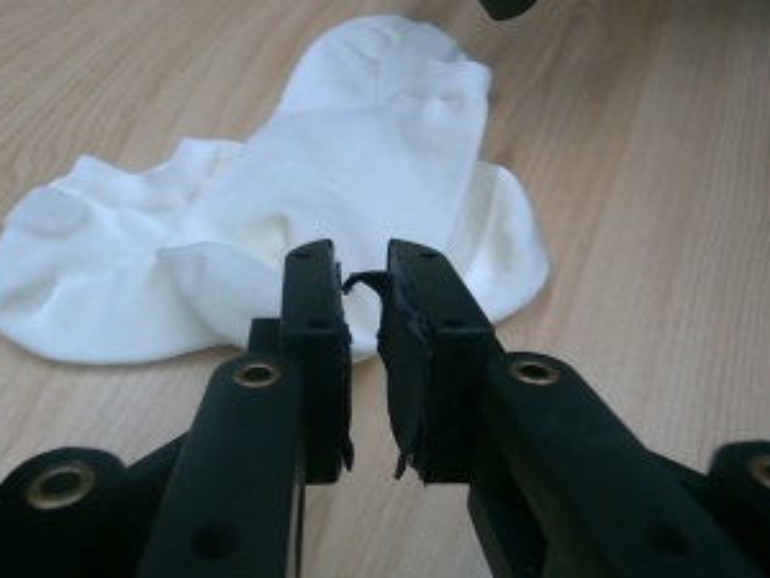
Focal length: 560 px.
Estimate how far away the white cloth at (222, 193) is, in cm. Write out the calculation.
Actual size ≈ 15.6 cm
Edge pixels: (9, 218), (481, 163)
Size in the image = sqrt((481 - 9)^2 + (218 - 163)^2) = 475 px
Distance from the camera = focal length * actual size / size in the image = 560 * 15.6 / 475 = 18.4 cm
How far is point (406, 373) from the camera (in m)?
0.089
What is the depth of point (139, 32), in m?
0.251
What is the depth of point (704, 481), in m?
0.060
